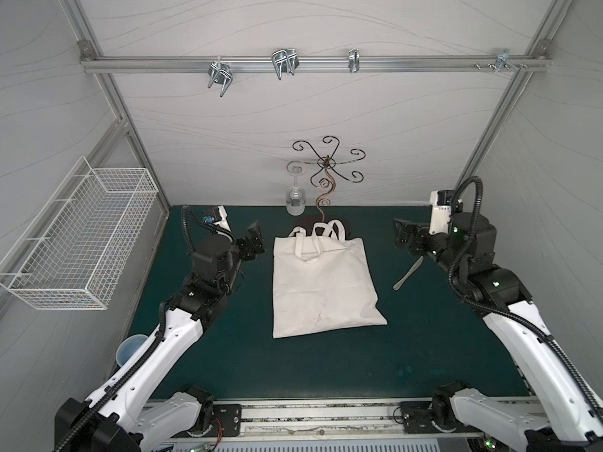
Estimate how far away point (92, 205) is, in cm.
77.9
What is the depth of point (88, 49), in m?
0.782
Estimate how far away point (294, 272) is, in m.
1.010
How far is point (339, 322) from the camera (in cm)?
87.5
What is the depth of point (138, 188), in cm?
73.2
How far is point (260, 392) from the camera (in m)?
0.804
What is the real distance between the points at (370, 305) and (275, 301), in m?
0.291
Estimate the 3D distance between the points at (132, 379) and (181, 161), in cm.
82.6
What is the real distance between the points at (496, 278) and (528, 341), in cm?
10.2
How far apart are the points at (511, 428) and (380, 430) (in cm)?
33.3
